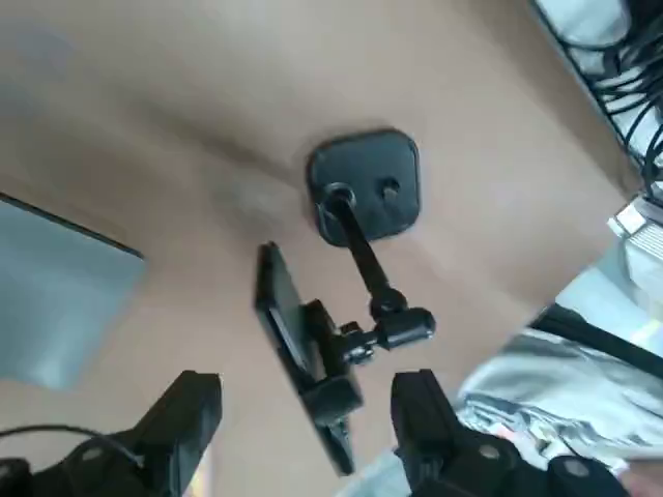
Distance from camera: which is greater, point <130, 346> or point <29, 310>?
Point <130, 346>.
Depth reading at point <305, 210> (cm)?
44.8 cm.
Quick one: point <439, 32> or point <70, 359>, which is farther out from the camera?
Point <70, 359>.
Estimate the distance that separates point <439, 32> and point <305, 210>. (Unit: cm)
22.4 cm.
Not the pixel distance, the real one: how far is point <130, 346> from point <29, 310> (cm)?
11.1 cm.
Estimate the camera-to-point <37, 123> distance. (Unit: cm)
34.0 cm.
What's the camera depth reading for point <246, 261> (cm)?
46.2 cm.
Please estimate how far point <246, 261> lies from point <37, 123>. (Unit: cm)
22.9 cm.
